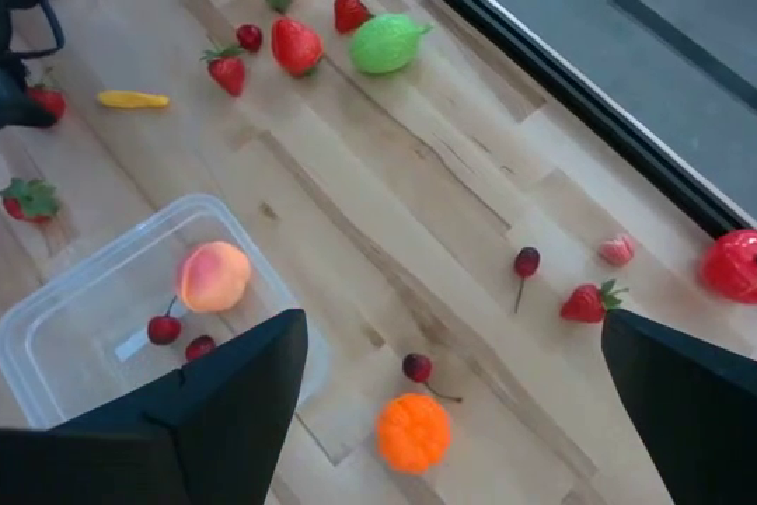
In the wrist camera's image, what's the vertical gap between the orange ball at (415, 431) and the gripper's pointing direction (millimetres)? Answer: 167 millimetres down
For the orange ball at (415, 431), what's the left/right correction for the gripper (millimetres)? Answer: 18 millimetres left
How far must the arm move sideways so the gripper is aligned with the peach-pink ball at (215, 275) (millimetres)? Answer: 164 millimetres left
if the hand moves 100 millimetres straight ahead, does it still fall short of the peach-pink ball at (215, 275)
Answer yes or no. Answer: Yes
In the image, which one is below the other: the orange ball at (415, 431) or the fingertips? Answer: The orange ball at (415, 431)
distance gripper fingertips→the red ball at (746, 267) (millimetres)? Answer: 325 millimetres
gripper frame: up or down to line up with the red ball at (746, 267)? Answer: Down
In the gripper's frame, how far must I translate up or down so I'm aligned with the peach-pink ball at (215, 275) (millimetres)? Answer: 77 millimetres down
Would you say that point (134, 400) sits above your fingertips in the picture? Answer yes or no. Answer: No
